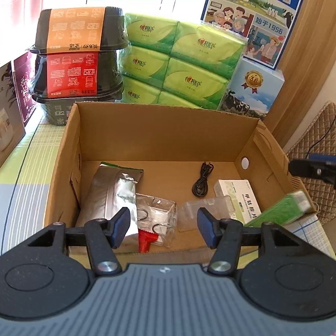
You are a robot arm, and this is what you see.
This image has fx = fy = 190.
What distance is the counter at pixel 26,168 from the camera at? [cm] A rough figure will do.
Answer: 30
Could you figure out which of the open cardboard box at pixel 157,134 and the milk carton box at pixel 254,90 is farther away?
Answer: milk carton box
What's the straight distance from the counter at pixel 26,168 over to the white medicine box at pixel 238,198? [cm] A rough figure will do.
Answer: 40
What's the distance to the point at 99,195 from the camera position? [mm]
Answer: 247
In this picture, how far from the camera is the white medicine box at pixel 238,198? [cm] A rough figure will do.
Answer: 33
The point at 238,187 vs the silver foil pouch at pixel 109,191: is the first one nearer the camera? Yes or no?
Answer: no
